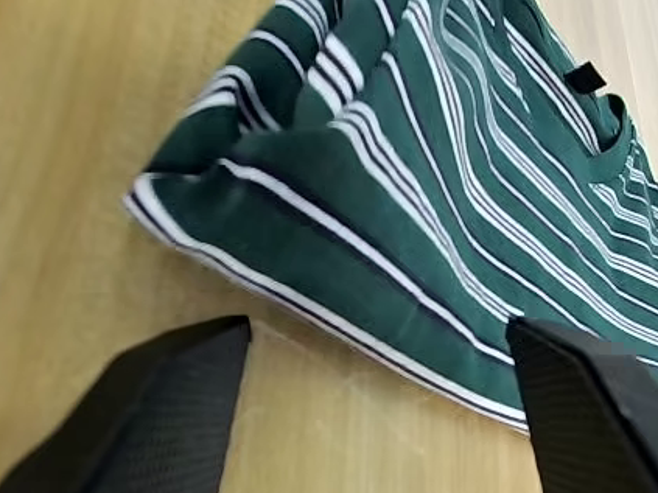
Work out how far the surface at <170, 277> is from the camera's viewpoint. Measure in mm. 106 mm or so.
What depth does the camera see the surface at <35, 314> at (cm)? Its depth is about 9 cm.
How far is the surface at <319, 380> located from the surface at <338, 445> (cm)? My estimate is 2 cm.
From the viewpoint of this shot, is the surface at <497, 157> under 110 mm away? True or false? False.
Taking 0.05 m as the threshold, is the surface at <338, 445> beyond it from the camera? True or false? True.
